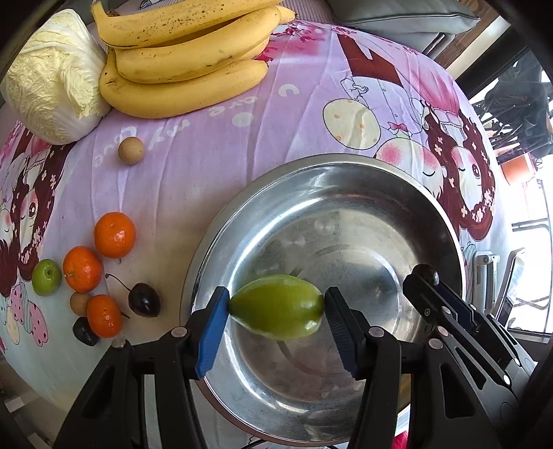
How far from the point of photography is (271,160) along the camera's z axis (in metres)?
0.156

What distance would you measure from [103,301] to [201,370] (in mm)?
124

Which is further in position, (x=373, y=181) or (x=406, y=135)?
(x=406, y=135)

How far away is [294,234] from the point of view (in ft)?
0.511

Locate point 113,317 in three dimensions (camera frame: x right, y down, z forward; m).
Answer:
(-0.127, 0.063, 0.121)

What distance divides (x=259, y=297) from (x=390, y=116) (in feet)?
0.712

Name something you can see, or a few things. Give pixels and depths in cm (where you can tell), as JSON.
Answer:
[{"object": "green fruit", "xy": [278, 311], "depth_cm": 9.7}, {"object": "steel bowl", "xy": [345, 180], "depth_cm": 14.4}, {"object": "cabbage", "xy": [52, 79]}]

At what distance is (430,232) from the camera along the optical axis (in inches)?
5.85

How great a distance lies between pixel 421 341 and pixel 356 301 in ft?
0.303

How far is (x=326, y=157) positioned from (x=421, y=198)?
8.6 centimetres

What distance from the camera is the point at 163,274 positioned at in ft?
0.475

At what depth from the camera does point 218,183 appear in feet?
0.501

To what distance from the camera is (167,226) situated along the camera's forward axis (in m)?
0.148

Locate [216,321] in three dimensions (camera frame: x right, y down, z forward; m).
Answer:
(-0.028, 0.039, 0.090)

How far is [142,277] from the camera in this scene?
14.3 cm

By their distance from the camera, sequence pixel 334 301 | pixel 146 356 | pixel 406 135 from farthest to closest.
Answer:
pixel 406 135 > pixel 334 301 > pixel 146 356

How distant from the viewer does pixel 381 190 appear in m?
0.149

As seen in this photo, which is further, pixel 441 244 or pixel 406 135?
pixel 406 135
